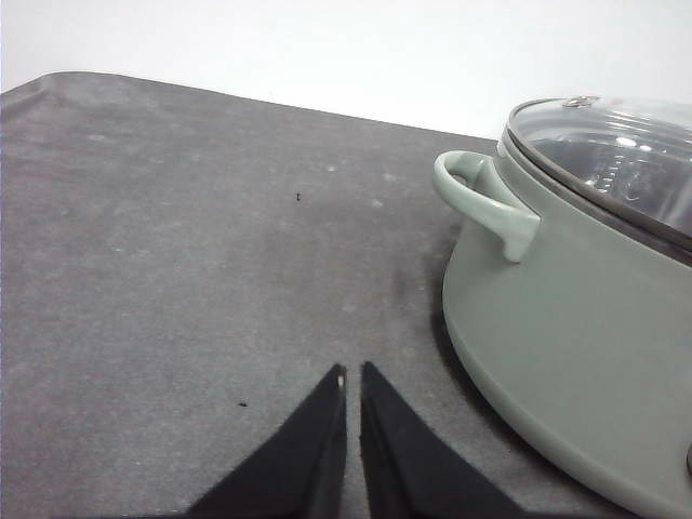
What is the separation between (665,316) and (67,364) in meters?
0.278

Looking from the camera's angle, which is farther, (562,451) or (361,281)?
(361,281)

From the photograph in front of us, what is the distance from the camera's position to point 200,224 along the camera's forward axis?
15.59 inches

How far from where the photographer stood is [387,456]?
8.5 cm

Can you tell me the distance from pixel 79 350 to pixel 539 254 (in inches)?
9.51

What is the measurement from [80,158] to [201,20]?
0.293 m

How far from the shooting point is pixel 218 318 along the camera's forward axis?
308 millimetres

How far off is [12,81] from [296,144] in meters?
0.425

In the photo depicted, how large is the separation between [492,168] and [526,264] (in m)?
0.060

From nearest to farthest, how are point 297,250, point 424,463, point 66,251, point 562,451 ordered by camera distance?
point 424,463, point 562,451, point 66,251, point 297,250

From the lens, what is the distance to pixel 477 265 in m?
0.261

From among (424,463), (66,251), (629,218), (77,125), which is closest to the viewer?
(424,463)

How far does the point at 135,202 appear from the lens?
1.333ft

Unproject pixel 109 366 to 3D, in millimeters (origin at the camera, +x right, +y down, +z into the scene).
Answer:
(-133, 57, 262)

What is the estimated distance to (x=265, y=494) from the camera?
7.6cm

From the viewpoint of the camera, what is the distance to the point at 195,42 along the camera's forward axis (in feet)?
2.156

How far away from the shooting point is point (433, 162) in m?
0.618

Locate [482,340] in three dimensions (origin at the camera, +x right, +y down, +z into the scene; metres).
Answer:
(0.065, 0.043, 0.260)

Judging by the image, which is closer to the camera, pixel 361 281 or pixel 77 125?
pixel 361 281

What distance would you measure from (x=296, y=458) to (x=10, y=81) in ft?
2.634

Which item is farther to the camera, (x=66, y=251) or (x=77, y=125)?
(x=77, y=125)

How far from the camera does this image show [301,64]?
2.220ft

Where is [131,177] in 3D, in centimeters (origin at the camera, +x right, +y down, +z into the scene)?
(-20.4, -7.2, 44.0)
